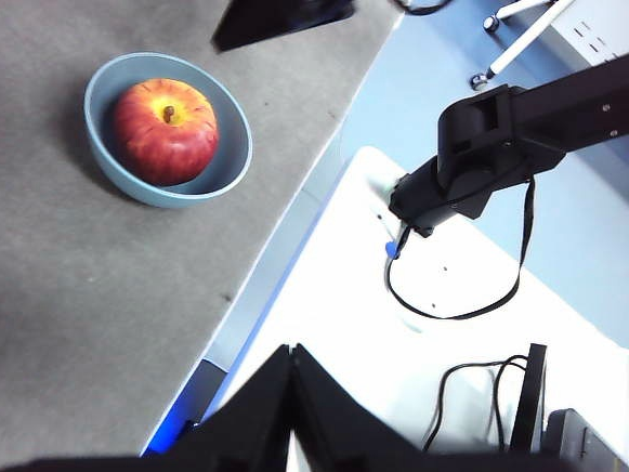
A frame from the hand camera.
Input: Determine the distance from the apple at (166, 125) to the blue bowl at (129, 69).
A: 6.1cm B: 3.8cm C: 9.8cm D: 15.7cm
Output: A
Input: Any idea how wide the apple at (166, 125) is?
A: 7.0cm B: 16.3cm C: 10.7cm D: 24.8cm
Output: A
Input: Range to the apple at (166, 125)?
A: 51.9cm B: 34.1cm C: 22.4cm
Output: B
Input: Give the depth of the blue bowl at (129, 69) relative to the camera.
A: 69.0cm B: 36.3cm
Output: B
